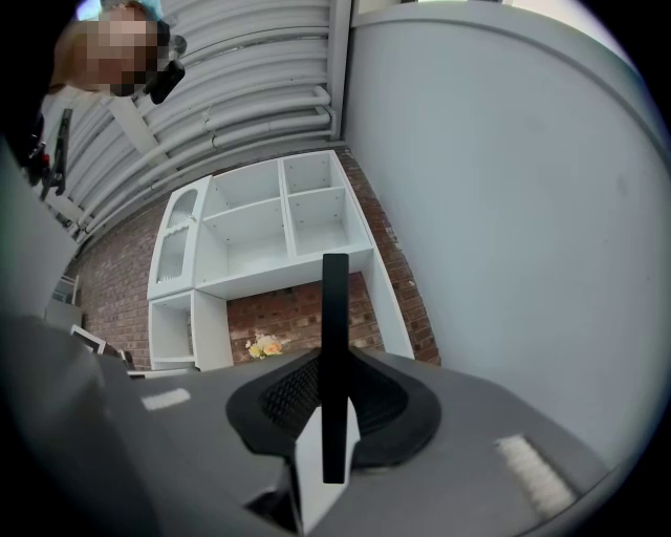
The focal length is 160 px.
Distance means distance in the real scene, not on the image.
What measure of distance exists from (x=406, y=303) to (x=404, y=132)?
2.809ft

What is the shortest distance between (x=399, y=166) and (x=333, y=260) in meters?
0.86

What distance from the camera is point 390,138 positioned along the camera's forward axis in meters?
0.69

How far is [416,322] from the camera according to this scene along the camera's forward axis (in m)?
0.76

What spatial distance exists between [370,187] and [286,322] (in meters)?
1.05

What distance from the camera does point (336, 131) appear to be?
1.10m

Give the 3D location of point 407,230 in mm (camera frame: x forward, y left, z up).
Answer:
(803, -383, 209)

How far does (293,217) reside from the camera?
2.316 ft

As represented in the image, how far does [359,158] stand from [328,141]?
0.44 meters

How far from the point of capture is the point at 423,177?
22.84 inches

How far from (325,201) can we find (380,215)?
0.45 metres

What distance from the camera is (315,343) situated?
2.322ft

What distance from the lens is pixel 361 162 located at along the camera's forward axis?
1118 mm

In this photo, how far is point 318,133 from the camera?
1.09m

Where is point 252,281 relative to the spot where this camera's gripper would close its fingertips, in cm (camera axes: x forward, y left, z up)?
(44.1, 30.5, 0.6)

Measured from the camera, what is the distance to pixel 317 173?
84.0 cm

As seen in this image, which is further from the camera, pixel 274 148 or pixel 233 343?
pixel 274 148

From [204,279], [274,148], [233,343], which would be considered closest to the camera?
[204,279]

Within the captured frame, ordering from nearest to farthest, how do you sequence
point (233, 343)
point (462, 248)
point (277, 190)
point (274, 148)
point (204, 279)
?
point (462, 248) → point (204, 279) → point (233, 343) → point (277, 190) → point (274, 148)

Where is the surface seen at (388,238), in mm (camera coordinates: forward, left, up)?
(926, -316, 184)

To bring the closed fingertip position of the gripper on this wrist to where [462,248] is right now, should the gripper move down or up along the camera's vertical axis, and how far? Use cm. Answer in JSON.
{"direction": "up", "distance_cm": 12.9}

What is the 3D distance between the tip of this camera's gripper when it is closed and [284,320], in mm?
704

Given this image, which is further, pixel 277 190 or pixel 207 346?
pixel 277 190

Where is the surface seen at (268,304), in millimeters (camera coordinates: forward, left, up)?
(755, 340, -181)

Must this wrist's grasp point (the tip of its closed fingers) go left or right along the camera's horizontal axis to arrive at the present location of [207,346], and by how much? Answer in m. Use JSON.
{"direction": "left", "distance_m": 0.461}

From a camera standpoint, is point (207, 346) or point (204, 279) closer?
point (207, 346)

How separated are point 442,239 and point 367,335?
1.800 ft
